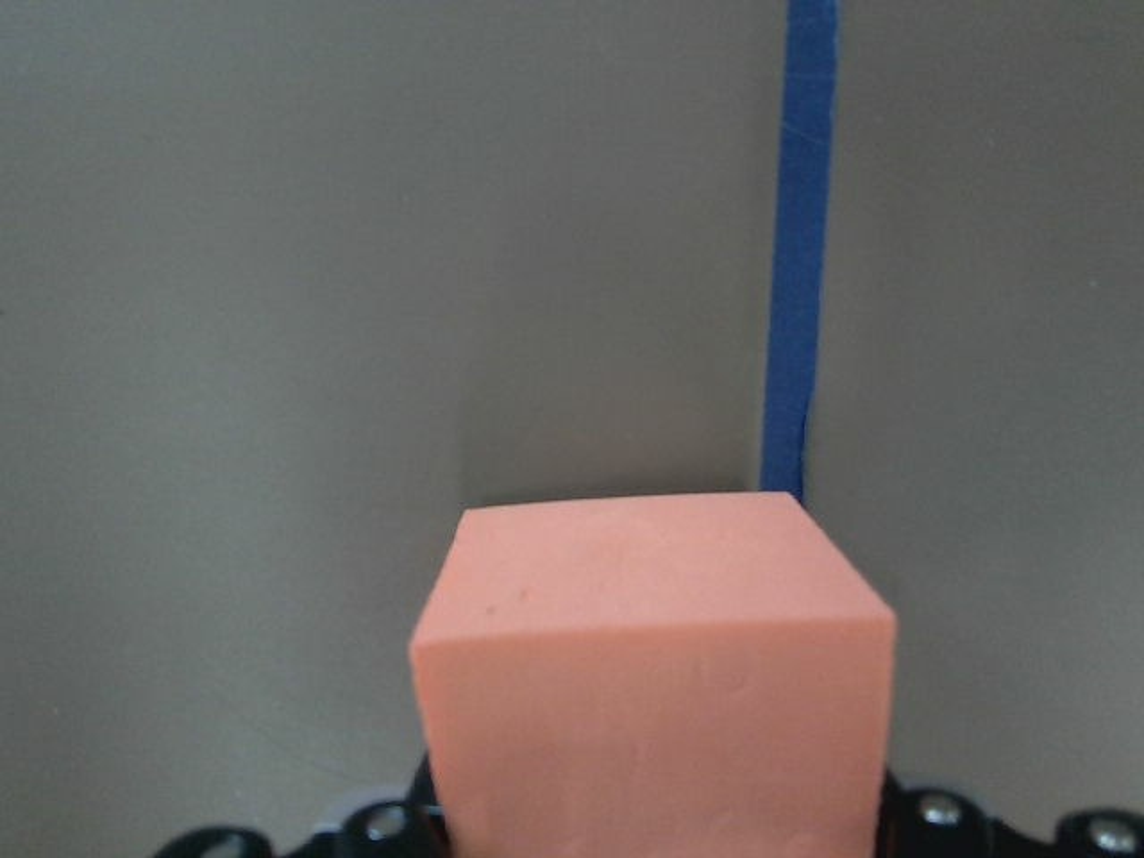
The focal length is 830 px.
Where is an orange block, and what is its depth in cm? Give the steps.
Position in the image: (653, 674)
Opposite edges: (415, 675), (891, 675)
Apparent size = 891 − 415 = 476 px
Actual size ≈ 6.2 cm
Depth = focal length × actual size ÷ apparent size = 830 × 6.2 ÷ 476 = 10.8 cm
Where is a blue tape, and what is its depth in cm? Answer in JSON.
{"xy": [796, 294], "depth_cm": 16.2}
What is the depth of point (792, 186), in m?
0.16
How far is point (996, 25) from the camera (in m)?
0.16
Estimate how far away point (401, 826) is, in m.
0.11
